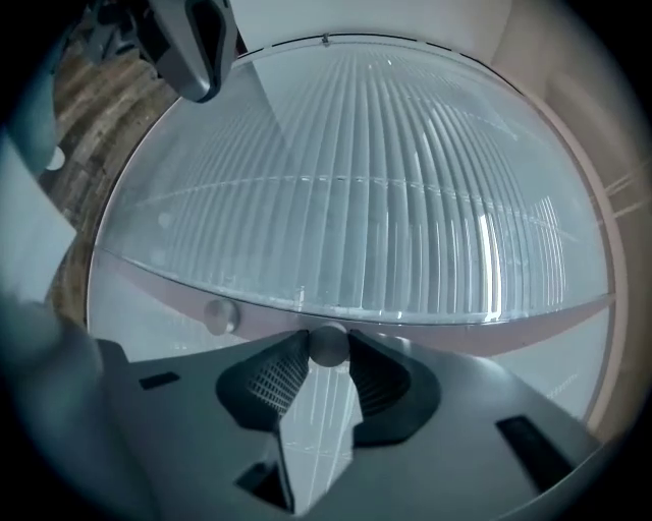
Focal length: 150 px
[request] Now find how far the small round knob at [327, 342] is from the spot at [186, 280]. Measure in millimeters. Roughly is fine.
[reply] 190
[request] Which one is closer up, the spot at [421, 256] or the small round knob at [327, 342]?
[reply] small round knob at [327, 342]
[request] How far into the scene is the spot at [347, 314], counting from the camera in millimeters? Roughly is fine.
[reply] 132
[request] For the spot at [404, 161] and the spot at [329, 127], whose distance to the camera is larger?
[reply] spot at [329, 127]
[request] Quick one: depth of the spot at [367, 165] in millimeters? Roughly is fine.
[reply] 176
[request] Along the viewing direction, how far away is the spot at [186, 280] in millimeters? Roughly is fine.
[reply] 157
[request] What is the distance between the spot at [367, 165] and the spot at [404, 161], measured point to point in millimeters? Roughly is fine.
[reply] 55
[request] What depth does the camera see the spot at [267, 169] at in millimeters? Roughly is fine.
[reply] 189
